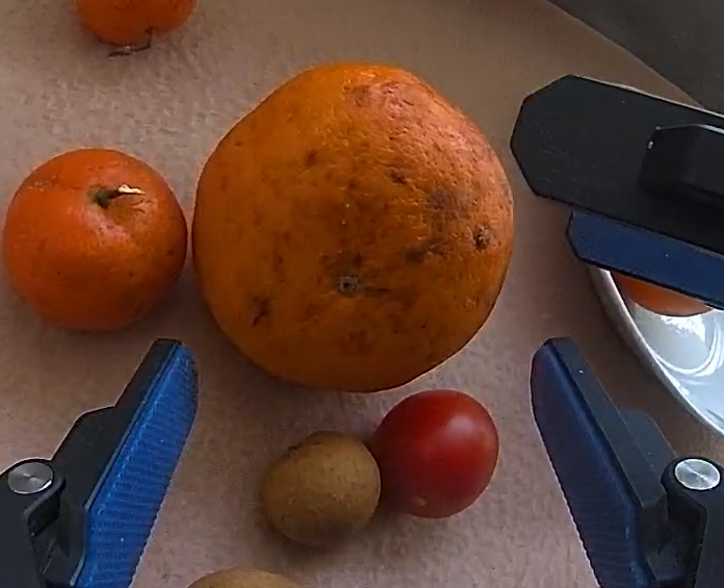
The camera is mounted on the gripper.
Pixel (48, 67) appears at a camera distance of 154 millimetres.
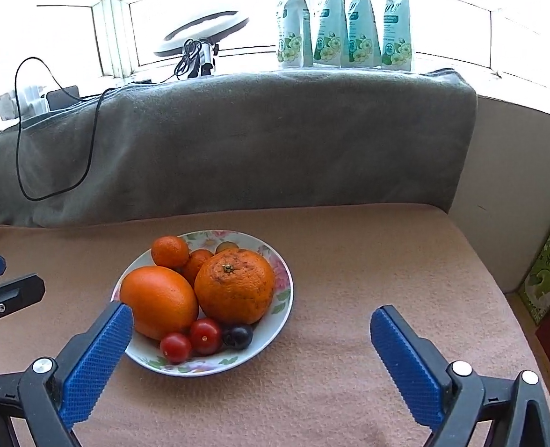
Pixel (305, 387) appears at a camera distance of 205 millimetres.
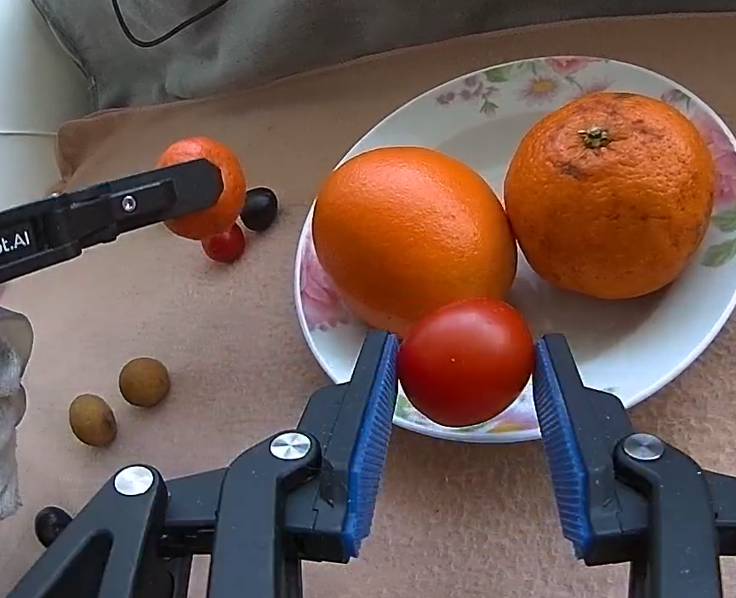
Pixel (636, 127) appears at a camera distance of 135 millimetres.
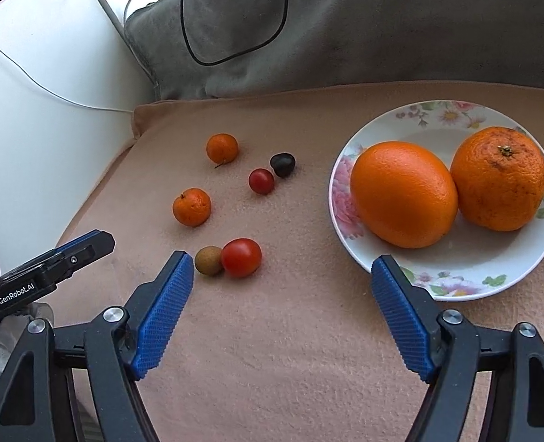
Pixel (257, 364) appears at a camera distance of 186 millimetres.
